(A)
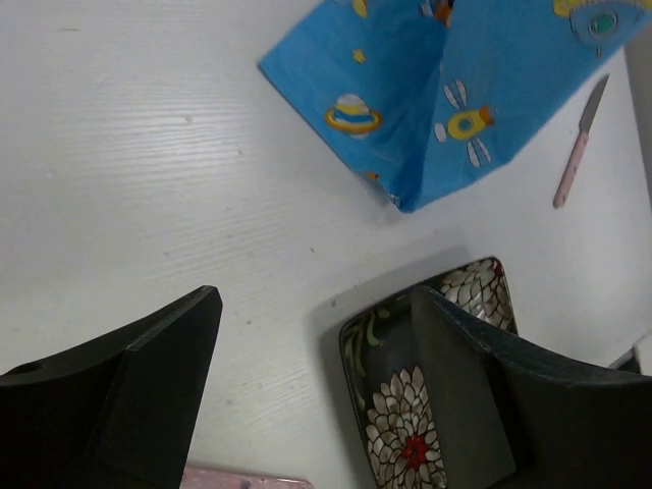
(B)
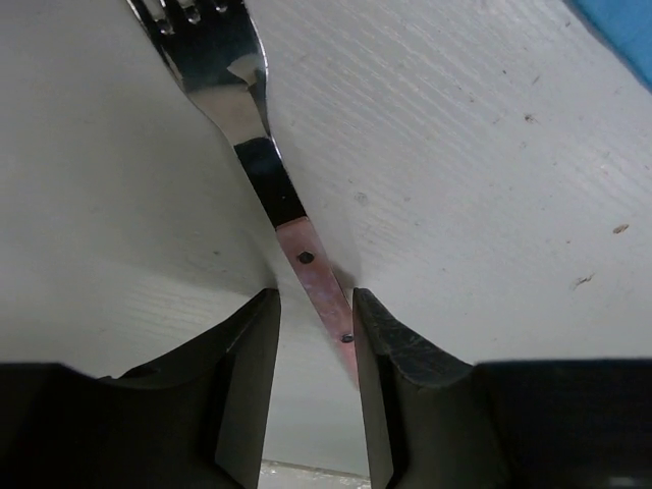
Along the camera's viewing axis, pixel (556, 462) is 3 cm out.
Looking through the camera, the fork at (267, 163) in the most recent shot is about 12 cm away.
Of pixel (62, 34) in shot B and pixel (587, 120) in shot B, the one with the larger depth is pixel (587, 120) in shot B.
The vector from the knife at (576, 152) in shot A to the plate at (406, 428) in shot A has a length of 40 cm.
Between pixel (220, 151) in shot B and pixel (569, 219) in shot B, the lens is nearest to pixel (220, 151) in shot B.
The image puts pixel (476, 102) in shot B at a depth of 11 cm.
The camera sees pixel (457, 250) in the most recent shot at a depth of 15 cm.
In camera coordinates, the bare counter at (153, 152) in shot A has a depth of 26 cm.
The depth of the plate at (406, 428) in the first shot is 34 cm.
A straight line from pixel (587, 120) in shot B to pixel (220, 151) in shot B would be 11 cm long.
